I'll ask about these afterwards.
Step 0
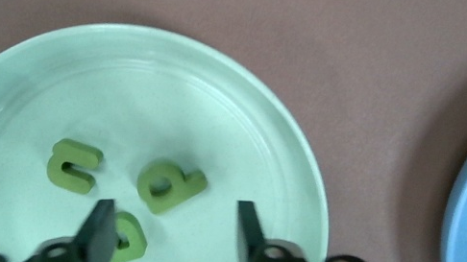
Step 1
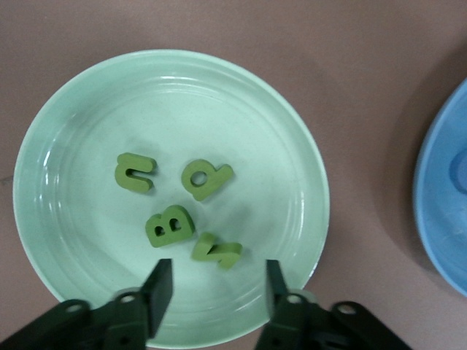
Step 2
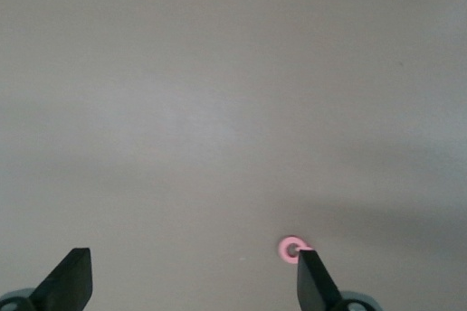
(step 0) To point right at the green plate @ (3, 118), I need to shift 87mm to the left and 48mm up.
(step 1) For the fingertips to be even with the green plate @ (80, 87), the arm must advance 8mm.
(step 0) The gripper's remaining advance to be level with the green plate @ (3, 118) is 25mm.
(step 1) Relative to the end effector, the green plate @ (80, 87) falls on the left.
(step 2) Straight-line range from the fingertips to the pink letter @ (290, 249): 301mm.
